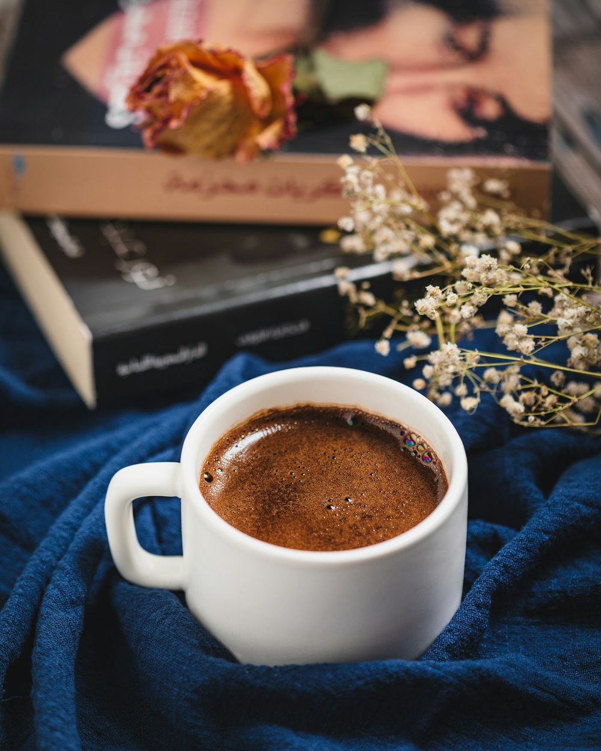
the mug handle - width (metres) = 0.023
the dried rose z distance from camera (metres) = 0.481
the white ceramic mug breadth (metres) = 0.098
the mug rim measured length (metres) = 0.077
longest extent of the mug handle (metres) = 0.035
